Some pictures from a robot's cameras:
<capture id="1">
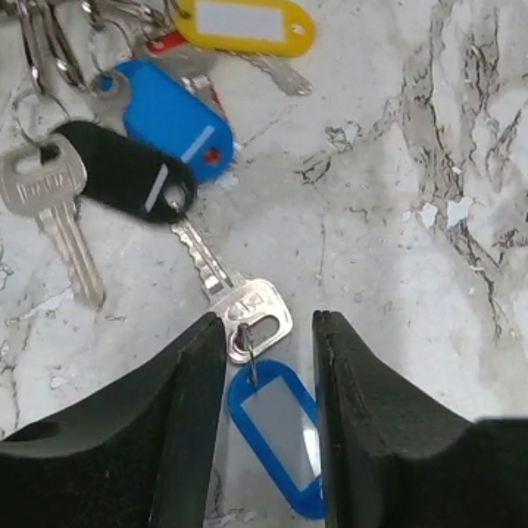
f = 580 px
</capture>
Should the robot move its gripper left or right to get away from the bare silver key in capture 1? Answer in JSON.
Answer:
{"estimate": "right"}
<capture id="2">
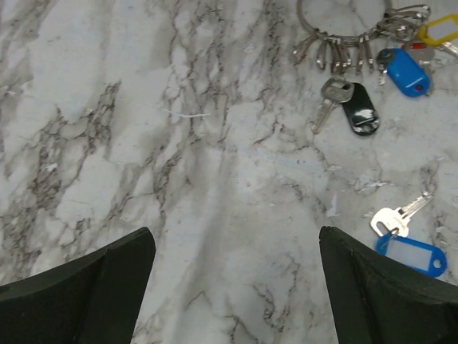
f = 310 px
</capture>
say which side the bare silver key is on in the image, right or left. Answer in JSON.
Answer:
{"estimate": "right"}
